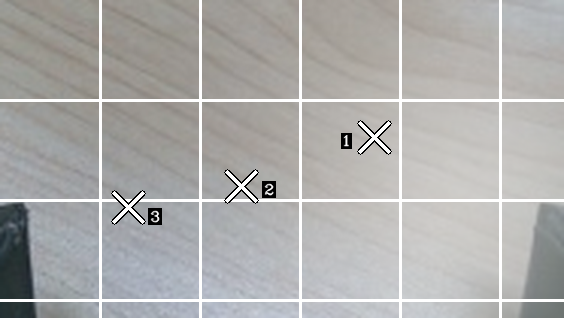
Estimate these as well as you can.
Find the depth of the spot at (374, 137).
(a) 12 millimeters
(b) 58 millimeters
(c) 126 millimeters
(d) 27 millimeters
c
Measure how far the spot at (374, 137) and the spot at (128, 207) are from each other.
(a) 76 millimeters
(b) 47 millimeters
b
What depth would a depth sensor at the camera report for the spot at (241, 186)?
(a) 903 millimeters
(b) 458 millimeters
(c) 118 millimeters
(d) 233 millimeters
c
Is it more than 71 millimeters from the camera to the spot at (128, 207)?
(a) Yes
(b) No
a
